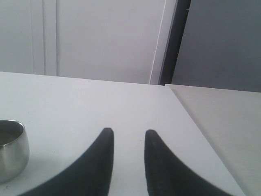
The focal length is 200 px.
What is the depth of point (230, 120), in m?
0.609
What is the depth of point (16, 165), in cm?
32.2
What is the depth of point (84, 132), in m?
0.469
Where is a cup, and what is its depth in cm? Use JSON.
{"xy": [12, 152], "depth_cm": 30.3}
